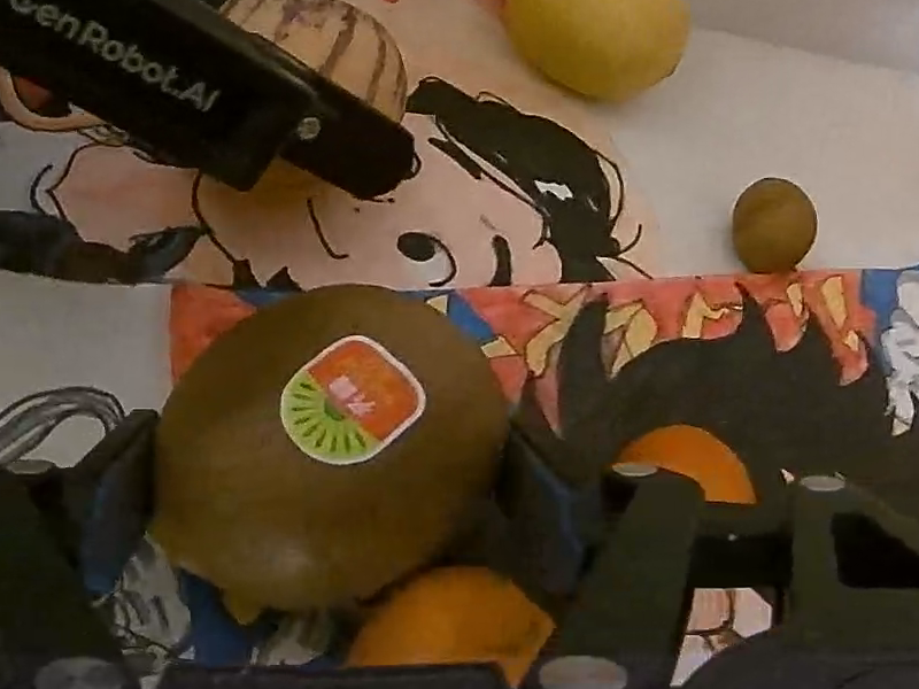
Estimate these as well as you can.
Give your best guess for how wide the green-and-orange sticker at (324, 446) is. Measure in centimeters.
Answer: 1.9 centimeters.
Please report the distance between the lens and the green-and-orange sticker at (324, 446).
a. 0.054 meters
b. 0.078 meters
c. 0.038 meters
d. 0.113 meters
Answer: d
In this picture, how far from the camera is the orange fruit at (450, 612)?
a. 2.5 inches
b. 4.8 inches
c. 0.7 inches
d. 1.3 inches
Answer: b
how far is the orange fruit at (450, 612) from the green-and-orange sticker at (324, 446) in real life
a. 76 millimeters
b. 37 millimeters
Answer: b
